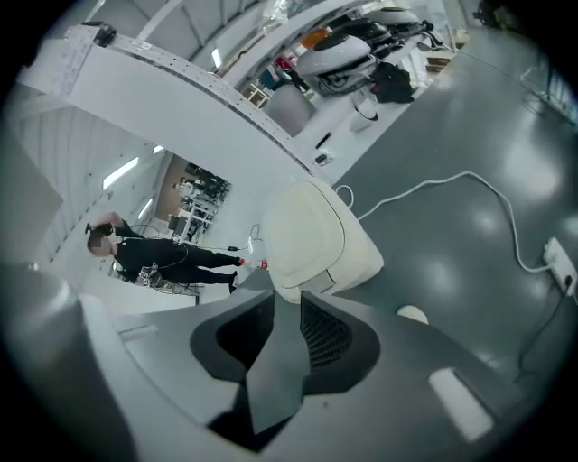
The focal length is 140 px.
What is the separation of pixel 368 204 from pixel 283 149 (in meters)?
0.435

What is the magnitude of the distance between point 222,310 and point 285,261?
22.3 cm

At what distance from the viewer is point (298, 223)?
0.289 meters

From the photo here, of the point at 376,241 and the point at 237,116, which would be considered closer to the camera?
the point at 237,116

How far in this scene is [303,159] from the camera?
1.858 ft

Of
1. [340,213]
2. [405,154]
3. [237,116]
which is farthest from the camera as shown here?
[405,154]

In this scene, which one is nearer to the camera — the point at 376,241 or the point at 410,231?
the point at 410,231

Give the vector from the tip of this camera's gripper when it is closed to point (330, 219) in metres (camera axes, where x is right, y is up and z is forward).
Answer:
(0.081, 0.069, 0.133)

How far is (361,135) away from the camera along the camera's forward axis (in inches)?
31.52

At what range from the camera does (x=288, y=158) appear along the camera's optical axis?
496 mm

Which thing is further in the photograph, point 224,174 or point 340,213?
point 224,174

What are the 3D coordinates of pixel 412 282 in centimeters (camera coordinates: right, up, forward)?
(41.5, -18.5, 35.3)

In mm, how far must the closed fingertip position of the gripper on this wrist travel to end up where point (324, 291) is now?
147

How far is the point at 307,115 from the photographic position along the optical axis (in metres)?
0.568

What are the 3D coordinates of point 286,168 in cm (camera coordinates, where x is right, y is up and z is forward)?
(-1.3, 23.9, 51.4)

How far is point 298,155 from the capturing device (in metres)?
0.548

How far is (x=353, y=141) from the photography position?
33.19 inches

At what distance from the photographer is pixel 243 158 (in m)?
0.435

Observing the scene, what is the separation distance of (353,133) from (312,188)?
96.2cm

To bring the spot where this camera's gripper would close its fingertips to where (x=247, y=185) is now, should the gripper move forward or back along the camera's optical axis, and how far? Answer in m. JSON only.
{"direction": "forward", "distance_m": 0.397}

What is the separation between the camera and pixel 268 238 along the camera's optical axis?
34.1 centimetres

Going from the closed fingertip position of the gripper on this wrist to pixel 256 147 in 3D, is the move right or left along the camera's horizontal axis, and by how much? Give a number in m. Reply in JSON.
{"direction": "left", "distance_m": 0.111}

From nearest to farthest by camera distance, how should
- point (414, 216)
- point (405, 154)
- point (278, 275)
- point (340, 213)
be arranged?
1. point (340, 213)
2. point (278, 275)
3. point (414, 216)
4. point (405, 154)

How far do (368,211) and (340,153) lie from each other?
597 millimetres

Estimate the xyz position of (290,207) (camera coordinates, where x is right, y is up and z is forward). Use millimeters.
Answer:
(1, 49, 321)

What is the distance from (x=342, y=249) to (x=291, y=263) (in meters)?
0.109

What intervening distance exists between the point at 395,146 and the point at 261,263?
39.92 inches
